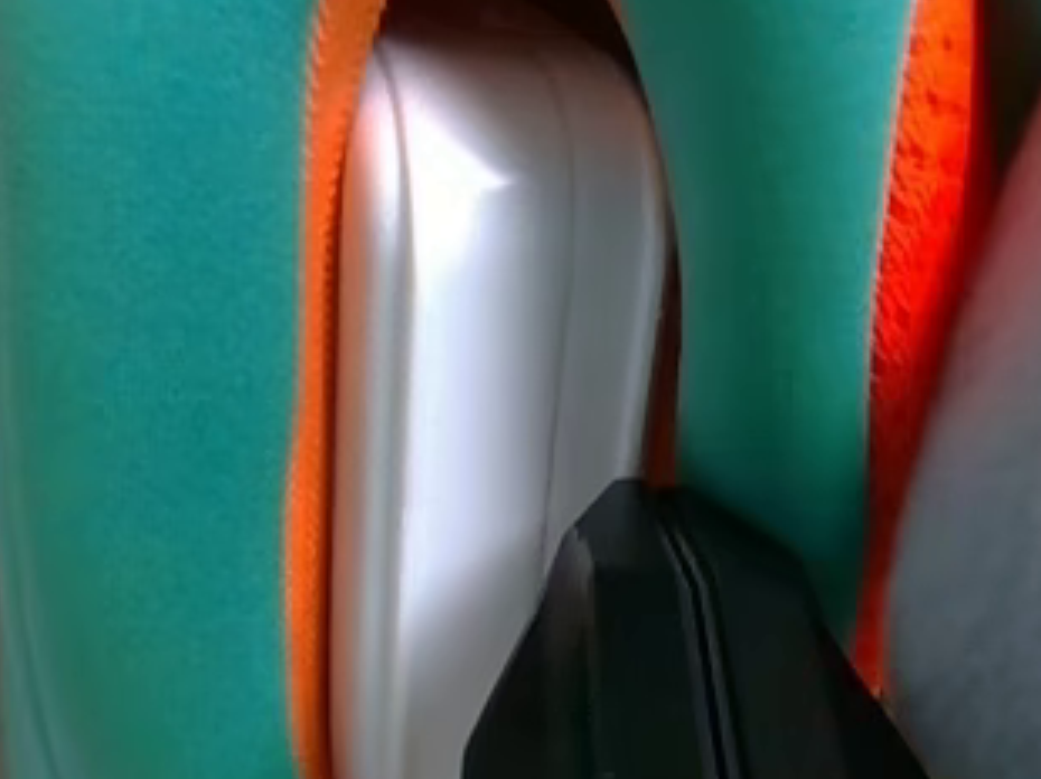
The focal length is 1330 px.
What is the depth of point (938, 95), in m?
0.106
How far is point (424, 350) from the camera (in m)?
0.114
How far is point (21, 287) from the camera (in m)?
0.105
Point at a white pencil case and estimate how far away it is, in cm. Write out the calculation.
Position in the image: (485, 438)
Edge pixels: (336, 425), (641, 434)
Apparent span = sqrt((641 - 336)^2 + (434 - 425)^2) = 305 px
Actual span ≈ 2.9 cm
Distance = focal length * actual span / apparent span = 1330 * 2.9 / 305 = 12.6 cm
